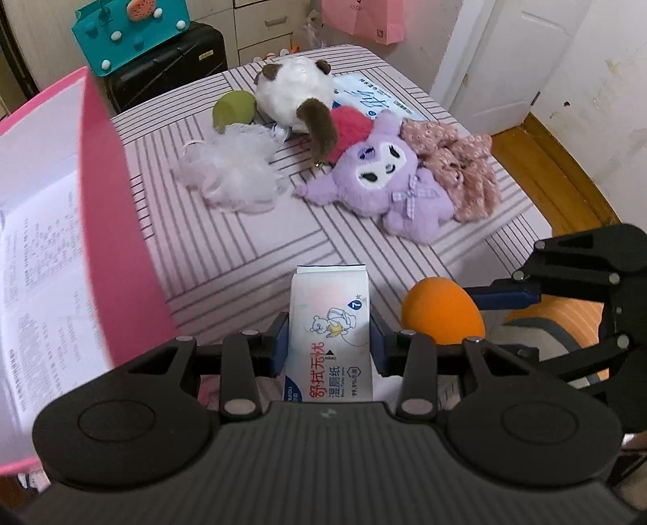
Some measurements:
The flat white packet at <364, 95> lies at a distance from the wet-wipe pack at <330, 323> of about 25.8 cm.
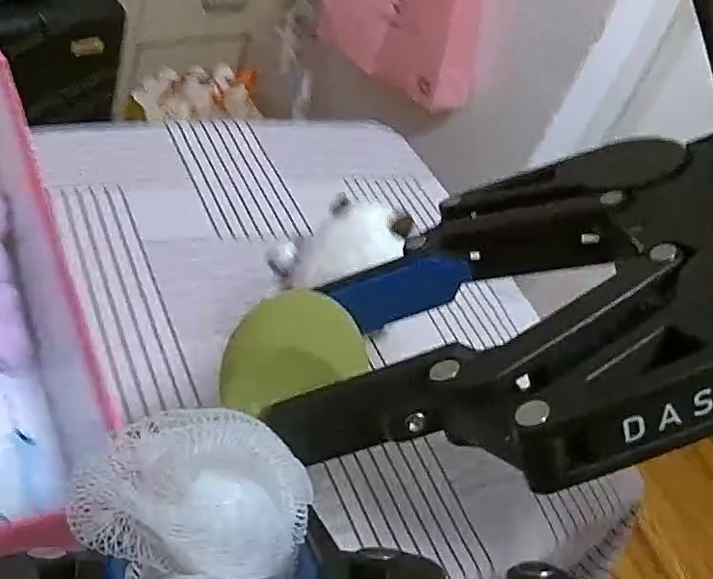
Pixel <367, 381> lies at a distance from the white panda plush at <344, 237> of about 26.1 cm.
